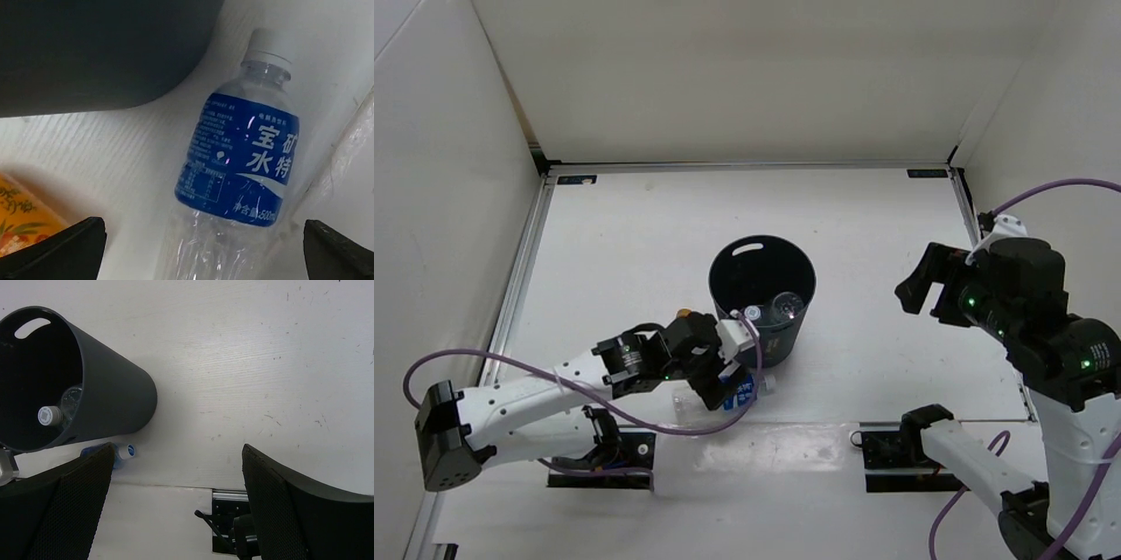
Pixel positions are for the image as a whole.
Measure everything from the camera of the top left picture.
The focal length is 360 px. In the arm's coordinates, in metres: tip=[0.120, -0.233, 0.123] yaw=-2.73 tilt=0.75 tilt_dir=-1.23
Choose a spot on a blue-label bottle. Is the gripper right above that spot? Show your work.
Blue-label bottle: pixel (235, 179)
Where the gripper would land: (200, 203)
Error right in the picture ≈ 0.020 m
Error up in the picture ≈ 0.013 m
Picture right, in the arm's axes = (cos(yaw), sin(yaw)) = (cos(-2.73), sin(-2.73)) = (-0.916, -0.400)
Picture up, in the arm's axes = (-sin(yaw), cos(yaw)) = (0.400, -0.916)
Move = error right * picture right + error up * picture up = 0.020 * (-0.916, -0.400) + 0.013 * (0.400, -0.916) = (-0.013, -0.020) m
Target = tip + move = (0.120, -0.233) + (-0.013, -0.020) = (0.107, -0.253) m
Length of the move = sqrt((-0.013)^2 + (-0.020)^2) = 0.024 m
Lined up (within 0.02 m)? 0.024 >= 0.02, so no
